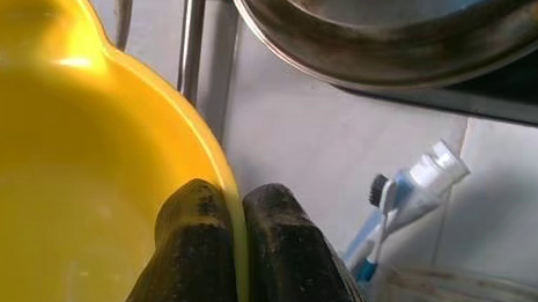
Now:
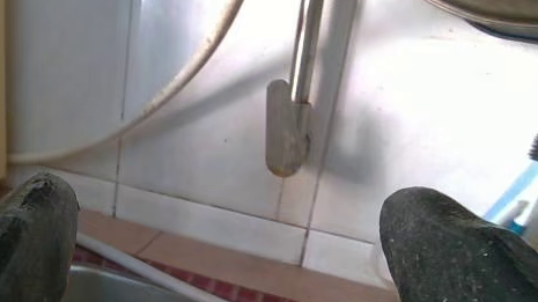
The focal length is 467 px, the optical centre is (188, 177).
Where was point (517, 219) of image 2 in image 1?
[368, 257]
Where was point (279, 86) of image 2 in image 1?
hidden
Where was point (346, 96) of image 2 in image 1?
[229, 146]
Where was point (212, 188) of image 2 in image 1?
hidden
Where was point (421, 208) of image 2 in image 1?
on the gripper
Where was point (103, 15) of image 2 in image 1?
out of view
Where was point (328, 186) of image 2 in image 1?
hidden
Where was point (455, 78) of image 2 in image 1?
[319, 129]
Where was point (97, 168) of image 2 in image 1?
out of view
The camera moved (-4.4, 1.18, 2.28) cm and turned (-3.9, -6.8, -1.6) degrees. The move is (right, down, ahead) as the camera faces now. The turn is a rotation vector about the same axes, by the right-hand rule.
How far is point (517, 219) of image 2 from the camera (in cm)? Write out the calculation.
Match in image 1: (368, 257)
Lens distortion: small
Without the rotation = (368, 257) rotated by (3.9, 6.8, 1.6) degrees = (431, 234)
Shift in x = 431 - 517 = -86 px
Pixels from centre = 431 - 188 = 243 px
Depth = (focal length * move right - pixels from centre * move ahead) / shift = (467 * (-4.4) - 243 * 2.28) / (-86) = (-2054.8 - 554.04) / (-86) = -2608.84 / (-86) = 30.3 cm
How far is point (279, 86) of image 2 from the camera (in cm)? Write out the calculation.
Match in image 1: hidden, so can't triangulate
Estimated depth ≈ 32.2 cm
